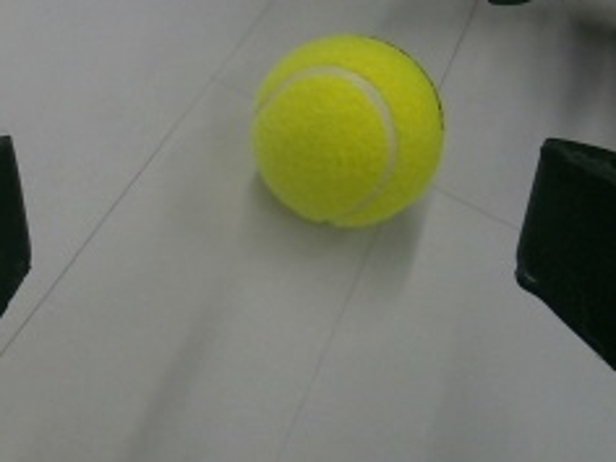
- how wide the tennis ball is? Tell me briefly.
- About 62 millimetres, judging by the image.
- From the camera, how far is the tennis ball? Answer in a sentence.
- Its depth is about 172 millimetres.
